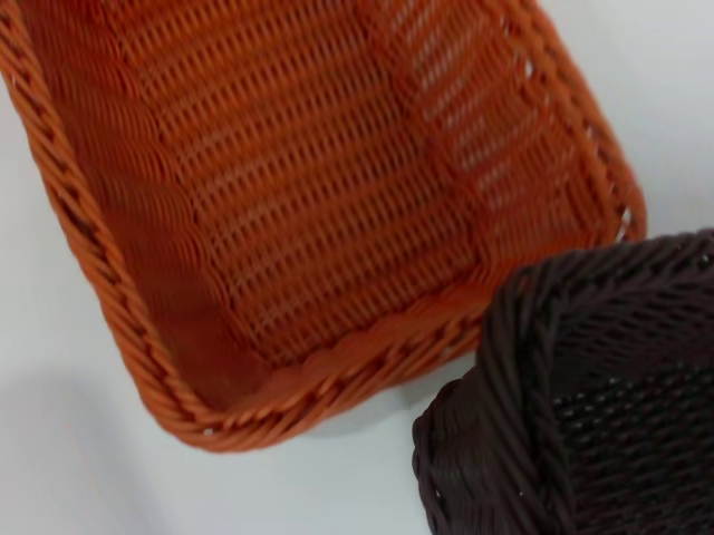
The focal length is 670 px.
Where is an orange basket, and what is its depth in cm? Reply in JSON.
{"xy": [298, 190], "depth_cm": 32.8}
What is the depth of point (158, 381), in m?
0.23
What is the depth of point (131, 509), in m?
0.30
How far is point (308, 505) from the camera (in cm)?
30.7
